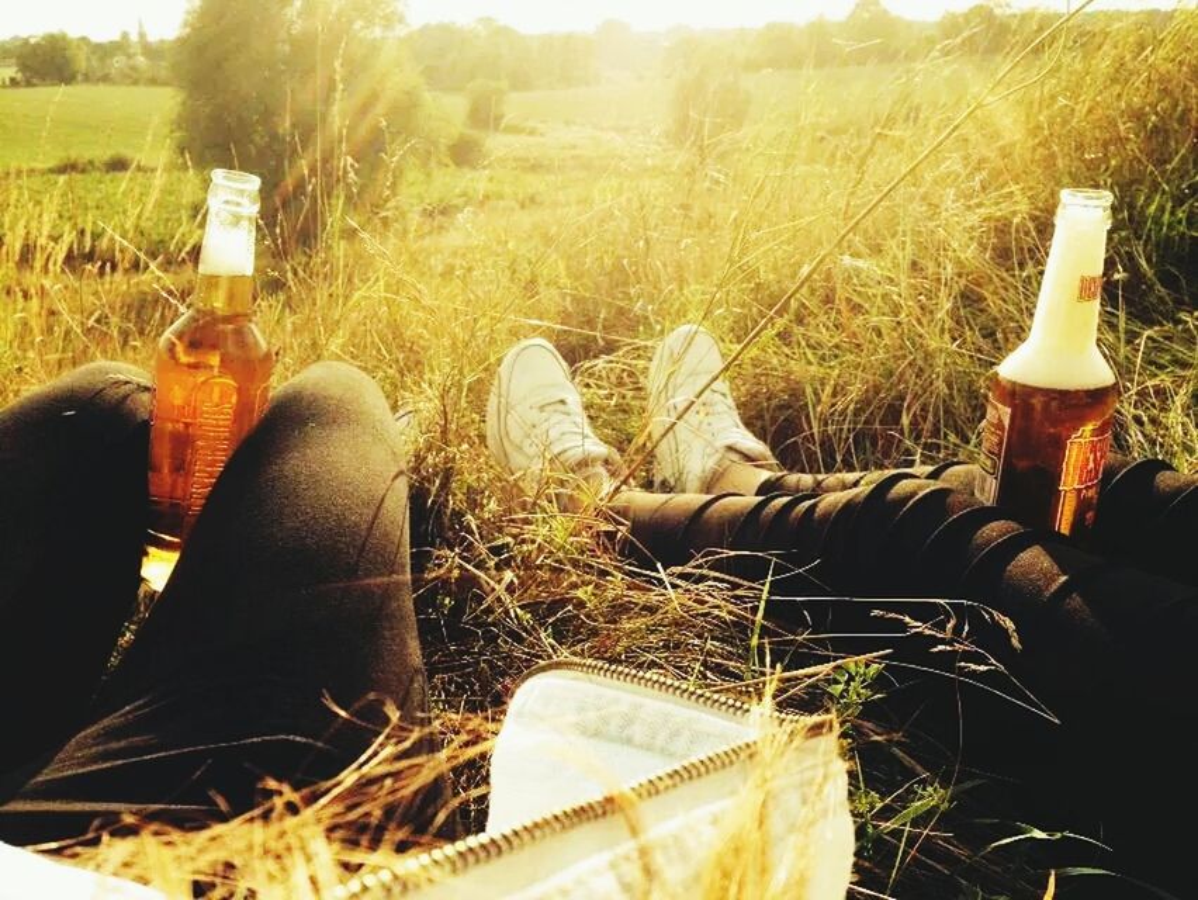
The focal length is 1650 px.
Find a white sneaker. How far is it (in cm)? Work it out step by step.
Position in the image: (702, 419)
Edges: (678, 328), (709, 487)
Size in pixels = √((709 - 678)² + (487 - 328)²) = 162 px
Actual size ≈ 15.2 cm
Distance from the camera = focal length × actual size / size in pixels = 1650 × 15.2 / 162 = 154.8 cm
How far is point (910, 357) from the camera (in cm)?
159.8
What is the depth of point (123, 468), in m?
1.05
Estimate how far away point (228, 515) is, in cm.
91.4
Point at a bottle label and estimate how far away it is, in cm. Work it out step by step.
Position in the image: (210, 436)
Edges: (196, 515), (221, 376)
Size in pixels = √((221 - 196)² + (515 - 376)²) = 141 px
Actual size ≈ 8.7 cm
Distance from the camera = focal length × actual size / size in pixels = 1650 × 8.7 / 141 = 101.8 cm
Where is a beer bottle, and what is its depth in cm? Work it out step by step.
Position in the image: (207, 371)
Edges: (159, 585), (246, 175)
Size in pixels = √((246 - 159)² + (585 - 175)²) = 419 px
Actual size ≈ 26.0 cm
Distance from the camera = focal length × actual size / size in pixels = 1650 × 26.0 / 419 = 102.4 cm
